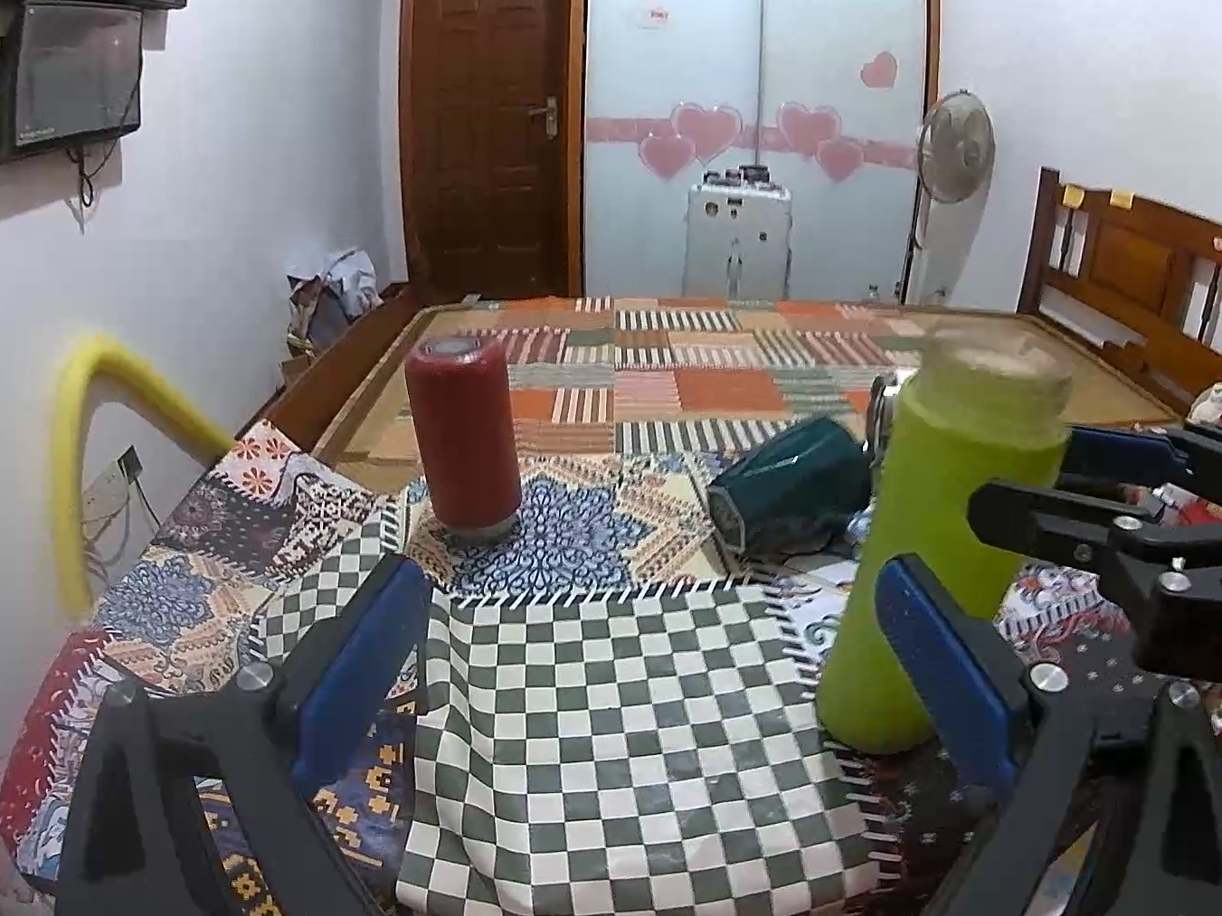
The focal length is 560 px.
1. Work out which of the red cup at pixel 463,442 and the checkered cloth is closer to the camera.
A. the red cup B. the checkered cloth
B
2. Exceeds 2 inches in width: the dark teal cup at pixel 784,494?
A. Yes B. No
A
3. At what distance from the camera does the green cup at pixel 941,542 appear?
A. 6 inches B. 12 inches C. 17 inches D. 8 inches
A
